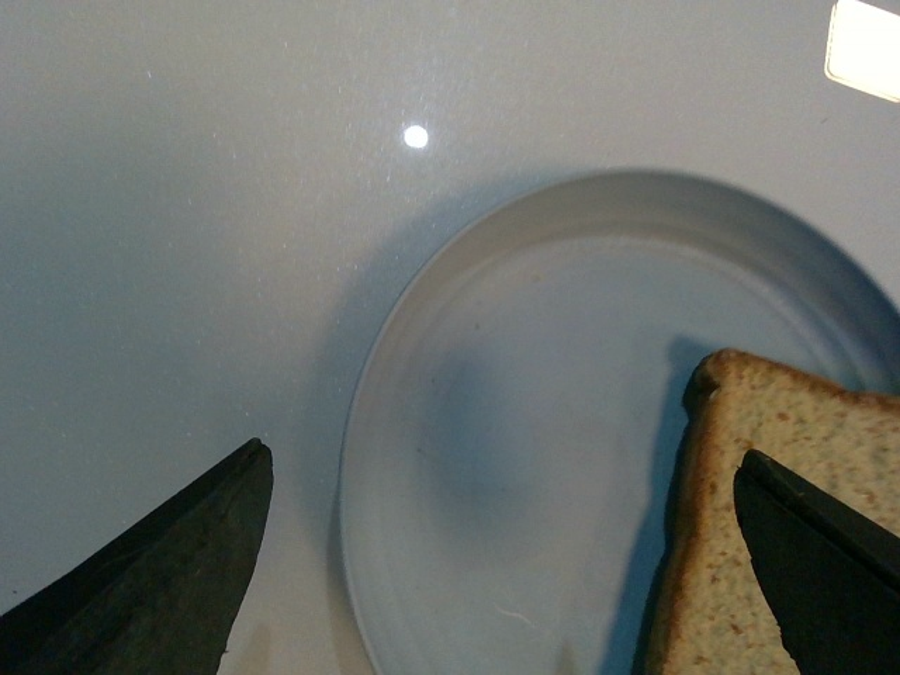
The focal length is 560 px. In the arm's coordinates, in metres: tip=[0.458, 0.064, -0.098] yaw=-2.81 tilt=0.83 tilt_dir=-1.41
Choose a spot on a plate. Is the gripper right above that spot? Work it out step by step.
Plate: pixel (492, 366)
Going straight down, the gripper lands at: (428, 482)
Offset right in the image ≈ 0.020 m
Offset up in the image ≈ 0.036 m
Image right, in the arm's axes = (cos(yaw), sin(yaw)) = (cos(-2.81), sin(-2.81)) = (-0.946, -0.326)
Image up, in the arm's axes = (-sin(yaw), cos(yaw)) = (0.326, -0.946)
Move = offset right * image right + offset up * image up = 0.020 * (-0.946, -0.326) + 0.036 * (0.326, -0.946) = (-0.007, -0.041) m
Target = tip + move = (0.458, 0.064) + (-0.007, -0.041) = (0.451, 0.023) m
Distance to move = sqrt((-0.007)^2 + (-0.041)^2) = 0.042 m
Lined up (within 0.02 m)? 0.042 >= 0.02, so no
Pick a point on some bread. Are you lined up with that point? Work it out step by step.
Bread: pixel (788, 421)
Going straight down, the gripper lands at: (428, 482)
Offset right in the image ≈ 0.106 m
Offset up in the image ≈ 0.020 m
Image right, in the arm's axes = (cos(yaw), sin(yaw)) = (cos(-2.81), sin(-2.81)) = (-0.946, -0.326)
Image up, in the arm's axes = (-sin(yaw), cos(yaw)) = (0.326, -0.946)
Move = offset right * image right + offset up * image up = 0.106 * (-0.946, -0.326) + 0.020 * (0.326, -0.946) = (-0.094, -0.053) m
Target = tip + move = (0.458, 0.064) + (-0.094, -0.053) = (0.364, 0.011) m
Distance to move = sqrt((-0.094)^2 + (-0.053)^2) = 0.108 m
Lined up (within 0.02 m)? 0.108 >= 0.02, so no
